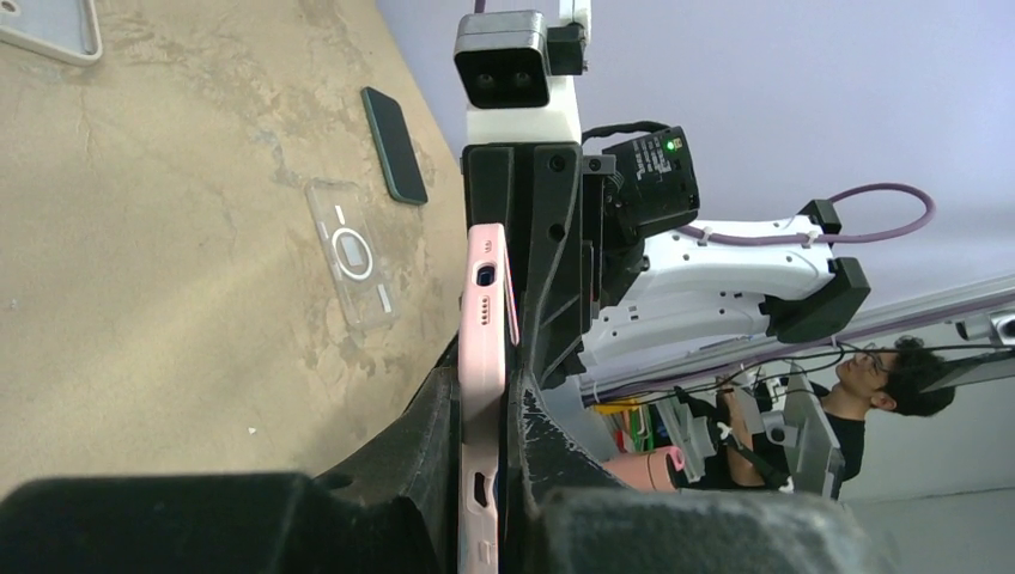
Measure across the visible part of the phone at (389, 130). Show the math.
Physical size ≈ 14.8 cm
Endpoints: (377, 91), (411, 203)
Size in pixels = √((411 − 377)² + (203 − 91)²) = 117 px
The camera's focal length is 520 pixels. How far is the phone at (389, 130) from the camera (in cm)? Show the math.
Distance from the camera = focal length × physical size / size in pixels = 520 × 14.8 / 117 = 65.8 cm
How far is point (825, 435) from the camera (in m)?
0.758
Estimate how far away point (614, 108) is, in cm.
72.4
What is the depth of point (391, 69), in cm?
70.1
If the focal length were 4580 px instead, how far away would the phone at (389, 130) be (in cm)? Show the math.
Distance from the camera = focal length × physical size / size in pixels = 4580 × 14.8 / 117 = 579.4 cm
